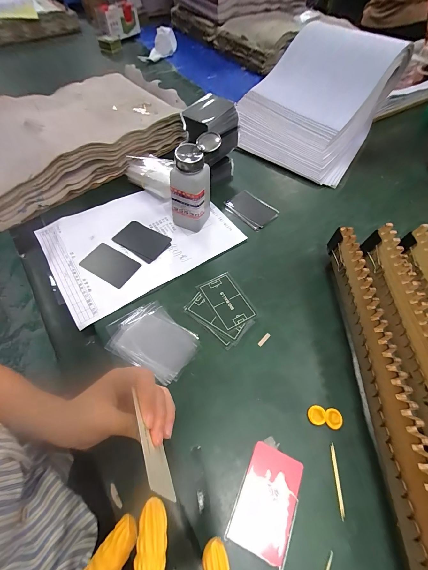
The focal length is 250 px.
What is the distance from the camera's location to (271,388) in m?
0.305

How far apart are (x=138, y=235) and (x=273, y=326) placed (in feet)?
0.889

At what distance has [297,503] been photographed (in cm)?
25.0

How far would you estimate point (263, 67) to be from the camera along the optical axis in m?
0.797

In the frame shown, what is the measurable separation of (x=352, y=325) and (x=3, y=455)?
397 mm

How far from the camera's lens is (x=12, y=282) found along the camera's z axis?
1226 millimetres

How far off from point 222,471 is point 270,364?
128 millimetres

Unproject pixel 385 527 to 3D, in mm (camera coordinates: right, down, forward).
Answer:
(171, 242, 246)

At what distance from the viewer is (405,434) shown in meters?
0.233

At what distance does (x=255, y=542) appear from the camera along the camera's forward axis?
0.236 meters

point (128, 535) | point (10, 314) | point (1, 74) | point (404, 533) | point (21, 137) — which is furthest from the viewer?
point (10, 314)

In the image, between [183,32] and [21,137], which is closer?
[21,137]

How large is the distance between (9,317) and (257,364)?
1.344 m

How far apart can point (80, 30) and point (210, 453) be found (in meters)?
1.320

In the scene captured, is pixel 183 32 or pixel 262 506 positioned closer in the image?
pixel 262 506

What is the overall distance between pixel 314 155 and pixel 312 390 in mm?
469

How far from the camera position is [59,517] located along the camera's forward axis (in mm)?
253

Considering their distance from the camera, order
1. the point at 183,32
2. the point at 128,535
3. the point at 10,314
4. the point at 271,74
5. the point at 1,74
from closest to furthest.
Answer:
the point at 128,535 → the point at 271,74 → the point at 1,74 → the point at 183,32 → the point at 10,314

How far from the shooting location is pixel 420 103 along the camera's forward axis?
70.6 cm

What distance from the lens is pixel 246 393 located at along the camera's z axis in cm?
30.2

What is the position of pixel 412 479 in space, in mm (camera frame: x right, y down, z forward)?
(178, 175, 221)

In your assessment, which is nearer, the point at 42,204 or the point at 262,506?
the point at 262,506

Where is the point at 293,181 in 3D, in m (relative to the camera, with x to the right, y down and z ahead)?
(0.168, -0.220, 0.521)
